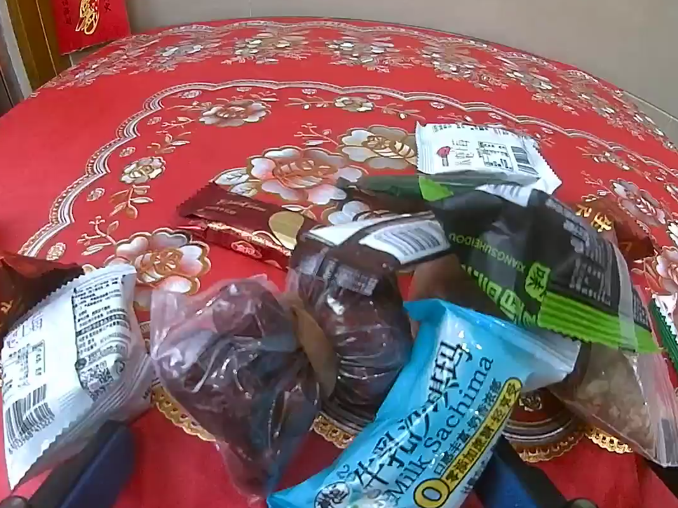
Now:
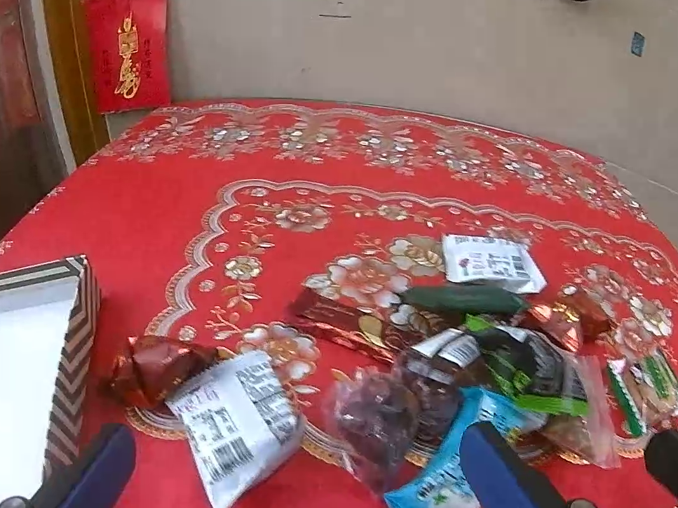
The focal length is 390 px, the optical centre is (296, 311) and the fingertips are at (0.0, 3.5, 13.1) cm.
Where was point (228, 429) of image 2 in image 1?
[36, 373]
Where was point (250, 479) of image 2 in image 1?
[48, 449]
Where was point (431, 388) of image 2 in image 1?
[349, 309]
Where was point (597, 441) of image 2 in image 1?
[654, 417]
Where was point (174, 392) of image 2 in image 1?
[10, 323]
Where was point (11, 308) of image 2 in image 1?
out of view
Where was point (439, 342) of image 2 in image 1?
[366, 224]
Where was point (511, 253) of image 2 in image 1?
[511, 143]
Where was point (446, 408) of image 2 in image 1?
[388, 348]
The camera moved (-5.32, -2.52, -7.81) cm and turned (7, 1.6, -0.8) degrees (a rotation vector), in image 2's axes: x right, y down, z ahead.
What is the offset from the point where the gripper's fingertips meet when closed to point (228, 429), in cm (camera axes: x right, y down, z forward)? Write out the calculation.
Match in image 1: (36, 373)
Lens distortion: too large to triangulate
Depth: about 17.4 cm
Right of the camera: about -3.2 cm
Down from the camera: about 5.5 cm
From the fingertips = (right, down, depth) - fingertips = (-3.2, 5.5, 17.4) - (0.0, 3.5, 13.1) = (-3.2, 2.0, 4.3) cm
Between the fingers? no
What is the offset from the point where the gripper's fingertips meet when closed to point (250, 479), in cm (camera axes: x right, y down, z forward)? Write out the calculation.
Match in image 1: (48, 449)
Lens distortion: too large to triangulate
Depth: about 15.7 cm
Right of the camera: about -2.0 cm
Down from the camera: about 7.2 cm
From the fingertips = (right, down, depth) - fingertips = (-2.0, 7.2, 15.7) - (0.0, 3.5, 13.1) = (-2.0, 3.7, 2.6) cm
Between the fingers? no
